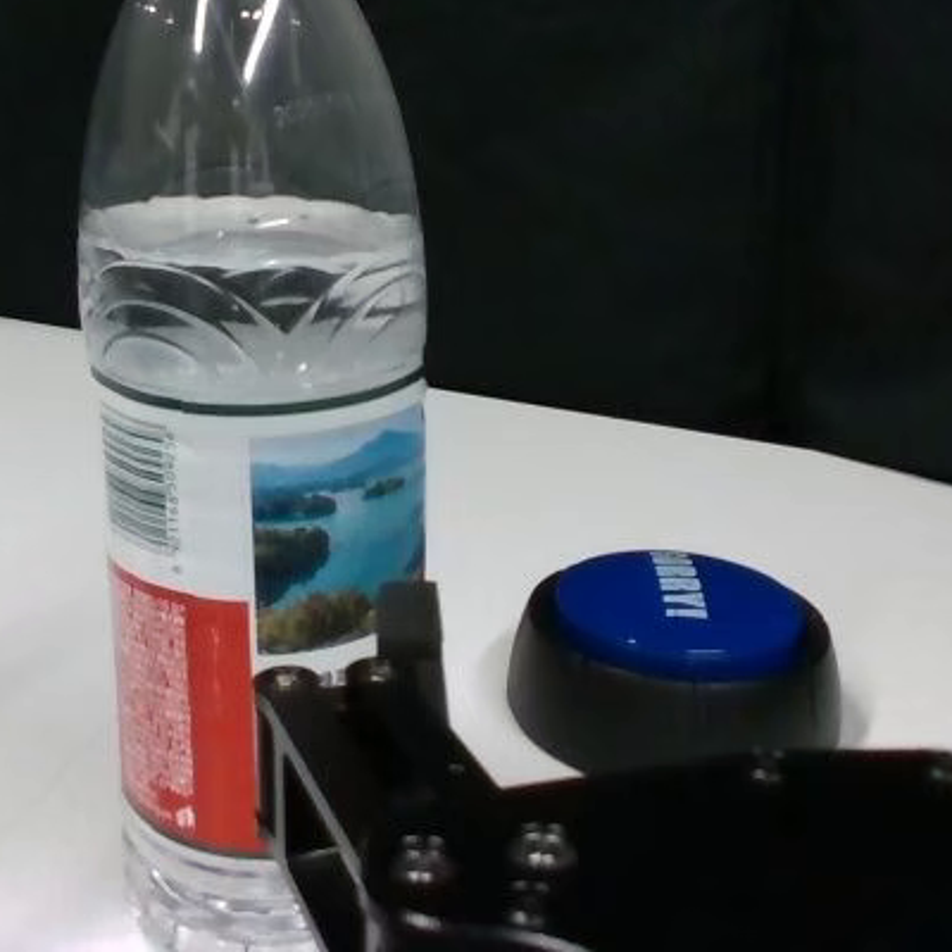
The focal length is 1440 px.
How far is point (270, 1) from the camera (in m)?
0.24
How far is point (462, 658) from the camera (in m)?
0.42
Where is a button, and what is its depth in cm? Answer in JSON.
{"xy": [677, 648], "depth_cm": 35.5}
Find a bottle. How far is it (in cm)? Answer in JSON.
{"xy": [251, 408], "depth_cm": 24.2}
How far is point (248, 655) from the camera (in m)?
0.26
